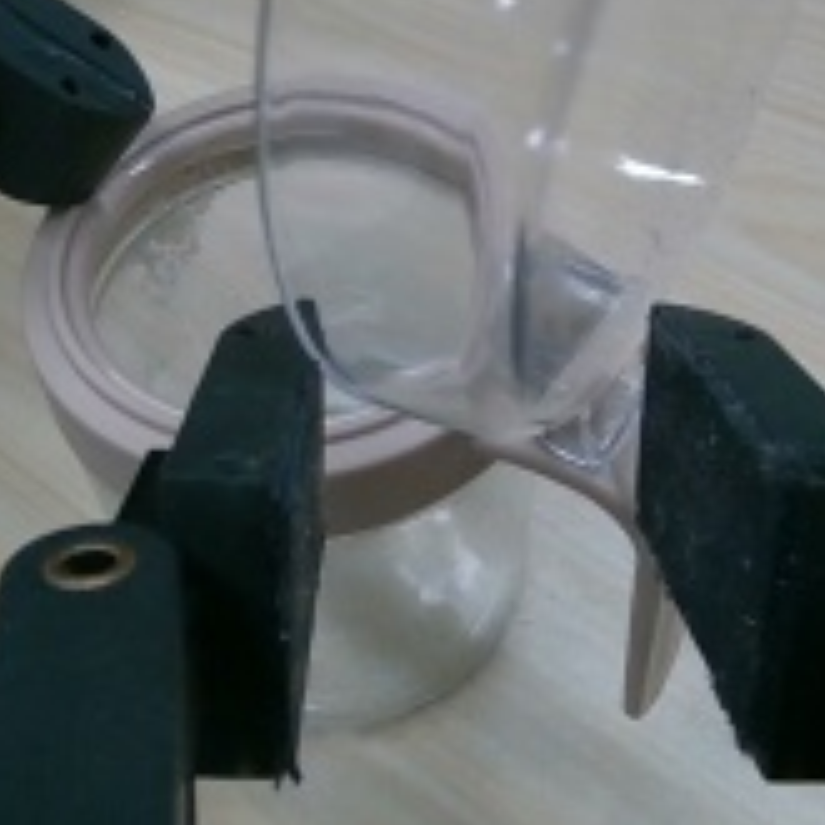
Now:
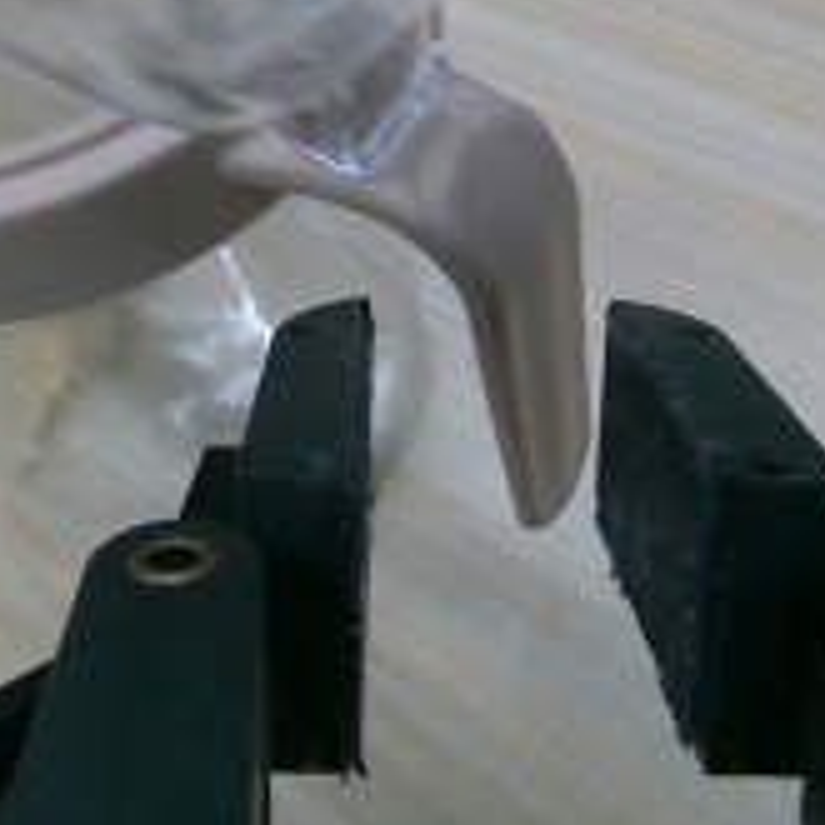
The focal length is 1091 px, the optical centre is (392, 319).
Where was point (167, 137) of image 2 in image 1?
[429, 430]
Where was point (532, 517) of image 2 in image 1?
[635, 709]
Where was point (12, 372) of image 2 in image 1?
hidden
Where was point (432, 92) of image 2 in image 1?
[632, 406]
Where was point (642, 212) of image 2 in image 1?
hidden
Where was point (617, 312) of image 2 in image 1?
on the gripper
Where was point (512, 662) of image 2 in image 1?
out of view
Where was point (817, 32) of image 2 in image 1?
out of view
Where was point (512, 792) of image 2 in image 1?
out of view
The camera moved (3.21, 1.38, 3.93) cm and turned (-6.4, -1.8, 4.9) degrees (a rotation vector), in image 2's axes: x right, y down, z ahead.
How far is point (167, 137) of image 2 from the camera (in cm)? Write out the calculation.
Same point in image 1: (429, 430)
Lens distortion: small
Without the rotation = (429, 430) rotated by (6.4, 1.8, -4.9) degrees = (467, 303)
Disparity in x = 467 - 167 = 300 px
Pixels from centre = 467 - 392 = 75 px
Depth = (focal length * move right - pixels from centre * move ahead) / disparity = (1091 * 3.21 - 75 * 3.93) / 300 = (3502.11 - 294.75) / 300 = 3207.36 / 300 = 10.7 cm
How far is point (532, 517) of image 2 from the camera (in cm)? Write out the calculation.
Same point in image 1: (635, 709)
Lens distortion: small
Without the rotation = (635, 709) rotated by (6.4, 1.8, -4.9) degrees = (690, 556)
Disparity in x = 690 - 532 = 158 px
Pixels from centre = 690 - 392 = 298 px
Depth = (focal length * move right - pixels from centre * move ahead) / disparity = (1091 * 3.21 - 298 * 3.93) / 158 = (3502.11 - 1171.14) / 158 = 2330.97 / 158 = 14.8 cm
